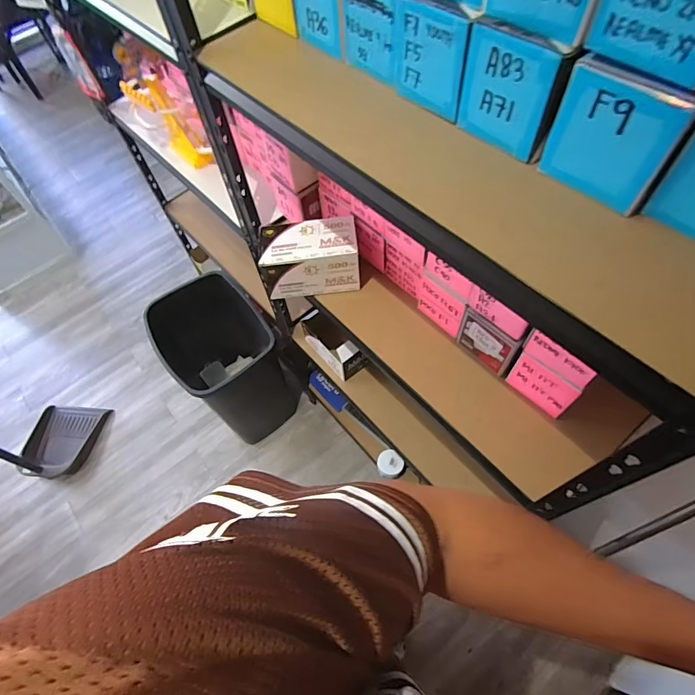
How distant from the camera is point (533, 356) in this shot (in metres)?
0.60

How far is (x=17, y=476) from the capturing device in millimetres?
1464

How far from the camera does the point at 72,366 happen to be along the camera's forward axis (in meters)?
1.75

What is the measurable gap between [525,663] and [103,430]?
1.64 meters

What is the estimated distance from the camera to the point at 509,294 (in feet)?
1.29

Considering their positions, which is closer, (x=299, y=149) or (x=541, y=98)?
(x=541, y=98)

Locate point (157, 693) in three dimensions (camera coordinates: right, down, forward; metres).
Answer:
(-0.046, 0.085, 0.093)

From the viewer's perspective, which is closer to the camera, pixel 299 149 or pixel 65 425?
pixel 299 149

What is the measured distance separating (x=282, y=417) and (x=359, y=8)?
1.25 m

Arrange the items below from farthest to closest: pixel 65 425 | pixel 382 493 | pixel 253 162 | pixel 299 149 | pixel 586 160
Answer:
pixel 65 425 → pixel 253 162 → pixel 299 149 → pixel 586 160 → pixel 382 493

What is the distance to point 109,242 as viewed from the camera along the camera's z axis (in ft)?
6.96

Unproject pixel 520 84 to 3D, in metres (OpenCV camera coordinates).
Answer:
(0.151, -0.229, 0.393)

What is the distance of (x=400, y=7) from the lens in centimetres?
44.3

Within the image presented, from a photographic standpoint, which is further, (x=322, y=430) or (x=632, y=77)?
(x=322, y=430)

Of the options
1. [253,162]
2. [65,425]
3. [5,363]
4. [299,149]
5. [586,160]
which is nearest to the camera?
[586,160]

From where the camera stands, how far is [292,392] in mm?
1526

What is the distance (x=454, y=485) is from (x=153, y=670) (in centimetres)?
98.1

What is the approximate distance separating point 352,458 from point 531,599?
119.3cm

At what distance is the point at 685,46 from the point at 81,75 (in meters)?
1.30

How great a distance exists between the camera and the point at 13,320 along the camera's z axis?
1.91 metres

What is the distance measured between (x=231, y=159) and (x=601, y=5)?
1.872 feet

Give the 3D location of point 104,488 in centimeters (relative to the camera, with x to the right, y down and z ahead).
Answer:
(-90.6, 53.2, 147.0)

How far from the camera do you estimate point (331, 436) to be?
5.075ft
